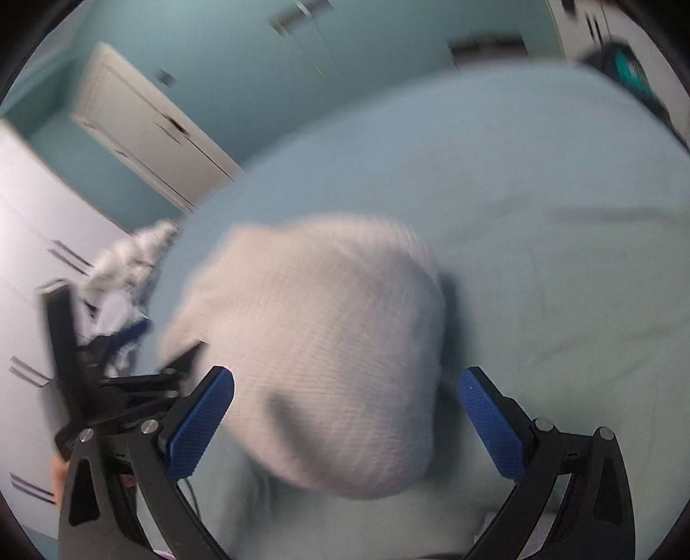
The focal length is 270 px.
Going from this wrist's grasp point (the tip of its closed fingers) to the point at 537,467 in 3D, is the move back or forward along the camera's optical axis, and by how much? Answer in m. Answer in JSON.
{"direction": "back", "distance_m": 0.088}

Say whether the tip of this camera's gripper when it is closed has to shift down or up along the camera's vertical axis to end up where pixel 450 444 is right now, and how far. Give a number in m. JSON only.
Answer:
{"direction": "down", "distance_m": 0.047}

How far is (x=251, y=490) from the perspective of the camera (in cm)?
16.3

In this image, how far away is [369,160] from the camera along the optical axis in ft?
0.947

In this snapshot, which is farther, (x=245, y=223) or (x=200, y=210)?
(x=200, y=210)

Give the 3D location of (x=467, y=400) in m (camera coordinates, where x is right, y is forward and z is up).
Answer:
(0.052, 0.096, -0.046)

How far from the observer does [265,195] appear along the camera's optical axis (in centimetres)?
40.0

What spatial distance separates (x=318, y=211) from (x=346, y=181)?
0.050 meters

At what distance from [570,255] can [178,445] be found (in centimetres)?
21.4

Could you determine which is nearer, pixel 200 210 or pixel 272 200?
pixel 272 200

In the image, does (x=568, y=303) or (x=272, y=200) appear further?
(x=272, y=200)

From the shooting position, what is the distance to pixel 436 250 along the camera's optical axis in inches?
7.13

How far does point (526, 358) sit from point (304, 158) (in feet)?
1.369

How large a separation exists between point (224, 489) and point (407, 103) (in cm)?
53.8

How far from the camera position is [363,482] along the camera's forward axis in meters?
0.093

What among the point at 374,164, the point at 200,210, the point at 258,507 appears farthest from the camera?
the point at 200,210

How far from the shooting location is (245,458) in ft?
0.596

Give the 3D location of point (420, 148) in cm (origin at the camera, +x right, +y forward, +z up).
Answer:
(8.4, 25.2, 15.8)

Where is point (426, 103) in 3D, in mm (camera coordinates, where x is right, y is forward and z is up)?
(119, 297, 271)

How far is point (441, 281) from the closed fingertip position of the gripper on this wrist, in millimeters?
86

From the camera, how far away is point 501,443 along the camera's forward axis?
0.208ft

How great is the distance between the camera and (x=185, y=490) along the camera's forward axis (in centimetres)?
19.2

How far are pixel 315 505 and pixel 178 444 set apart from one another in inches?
4.91

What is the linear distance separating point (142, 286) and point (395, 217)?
0.749 meters

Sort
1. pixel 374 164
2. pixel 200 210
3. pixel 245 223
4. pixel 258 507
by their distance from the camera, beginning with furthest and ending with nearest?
1. pixel 200 210
2. pixel 245 223
3. pixel 374 164
4. pixel 258 507

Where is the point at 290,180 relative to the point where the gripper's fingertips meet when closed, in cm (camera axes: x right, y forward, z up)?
(-8.3, 24.8, 20.8)

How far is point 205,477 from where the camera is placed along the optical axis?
0.629ft
